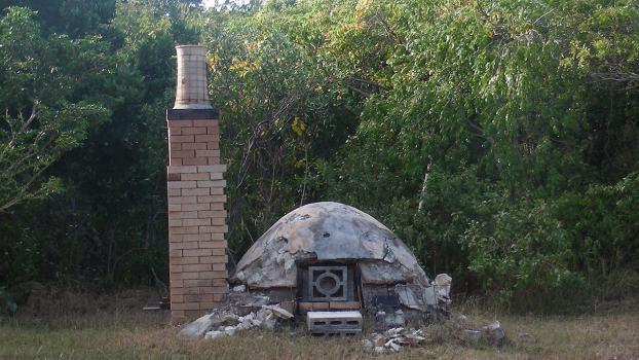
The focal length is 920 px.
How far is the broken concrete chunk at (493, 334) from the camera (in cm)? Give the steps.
Edges: (488, 323), (499, 346)
True span ≈ 23.7 cm
Apparent span = √((499 - 488)² + (346 - 323)²) = 25 px
Distance = focal length · true span / apparent span = 920 · 23.7 / 25 = 872.2 cm
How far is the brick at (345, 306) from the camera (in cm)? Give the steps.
Edges: (329, 305), (361, 305)
True span ≈ 31.7 cm
Apparent span = 361 - 329 = 32 px
Distance = focal length · true span / apparent span = 920 · 31.7 / 32 = 911.4 cm
